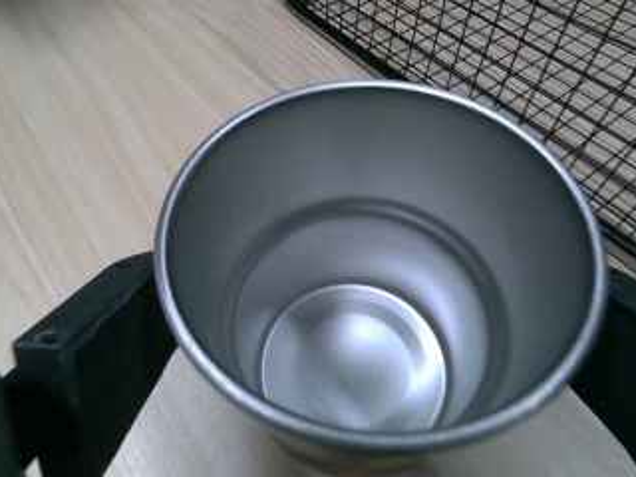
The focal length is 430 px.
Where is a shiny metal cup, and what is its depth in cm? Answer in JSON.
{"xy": [382, 269], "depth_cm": 11.8}
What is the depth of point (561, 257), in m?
0.076
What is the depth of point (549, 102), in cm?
21.9
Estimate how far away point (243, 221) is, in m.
0.095
